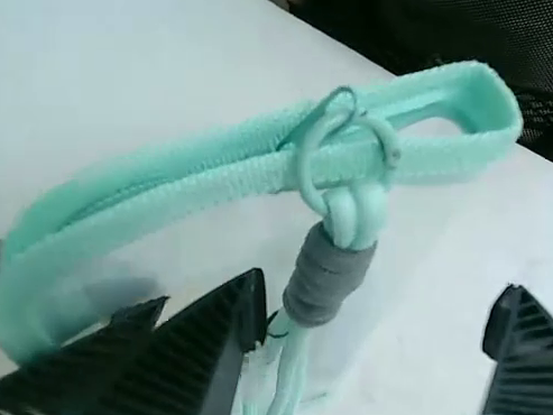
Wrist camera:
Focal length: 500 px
Prompt: Estimate the distance between the camera and the spot at pixel <61, 169>.
Response: The spot at pixel <61, 169> lies at roughly 14.8 inches from the camera.

Prompt: depth from camera for the spot at pixel <109, 71>
Response: Seen from the camera, the spot at pixel <109, 71> lies at a depth of 17.1 inches.

Prompt: Could you estimate how far the spot at pixel <527, 22> is from the camera?
Response: The depth at the spot at pixel <527, 22> is 20.5 inches.

Prompt: From where this photo was taken, how far away is the spot at pixel <196, 334>?
Response: Measured from the camera, the spot at pixel <196, 334> is 4.1 inches away.

Prompt: nearer the camera? the spot at pixel <540, 278> or the spot at pixel <260, 101>
Response: In the comparison between the spot at pixel <540, 278> and the spot at pixel <260, 101>, the closer to the camera is the spot at pixel <540, 278>.

Prompt: Give me the depth of the spot at pixel <158, 99>.
Response: Seen from the camera, the spot at pixel <158, 99> lies at a depth of 16.7 inches.

Prompt: In the actual world, the spot at pixel <540, 278> is how far from the spot at pixel <109, 71>?
Response: As the crow flies, the spot at pixel <540, 278> to the spot at pixel <109, 71> is 15.1 inches.

